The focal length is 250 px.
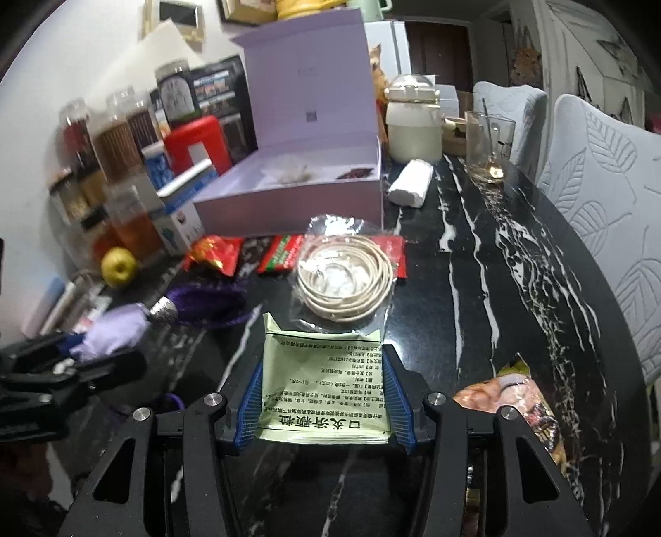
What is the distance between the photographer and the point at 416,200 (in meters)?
0.276

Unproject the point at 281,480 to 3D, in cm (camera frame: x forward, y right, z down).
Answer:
(10.5, -2.3, 10.7)

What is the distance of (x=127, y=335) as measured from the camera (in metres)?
0.110

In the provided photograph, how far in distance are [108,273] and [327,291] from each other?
27.8 cm

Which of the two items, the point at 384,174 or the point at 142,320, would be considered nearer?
the point at 142,320

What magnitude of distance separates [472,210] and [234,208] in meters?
0.283

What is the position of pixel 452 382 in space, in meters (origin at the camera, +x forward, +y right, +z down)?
(0.131, 0.077, 0.061)

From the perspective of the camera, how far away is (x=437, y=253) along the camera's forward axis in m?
0.217

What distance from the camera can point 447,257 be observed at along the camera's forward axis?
0.212 meters

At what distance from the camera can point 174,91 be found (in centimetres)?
24.5

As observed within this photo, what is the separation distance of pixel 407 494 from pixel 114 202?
39.7 centimetres

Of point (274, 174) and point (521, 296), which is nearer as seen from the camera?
point (521, 296)

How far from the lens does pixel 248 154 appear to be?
1.452ft

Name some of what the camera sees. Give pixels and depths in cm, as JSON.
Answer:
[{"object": "pale green sachet", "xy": [326, 397], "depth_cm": 9.5}, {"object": "snack bag", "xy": [517, 397], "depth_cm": 8.1}]

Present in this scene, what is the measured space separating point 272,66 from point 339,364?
47.4 cm

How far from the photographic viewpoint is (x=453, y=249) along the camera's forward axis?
219mm

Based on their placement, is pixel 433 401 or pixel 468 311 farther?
pixel 468 311

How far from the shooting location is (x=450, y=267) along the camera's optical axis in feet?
0.662
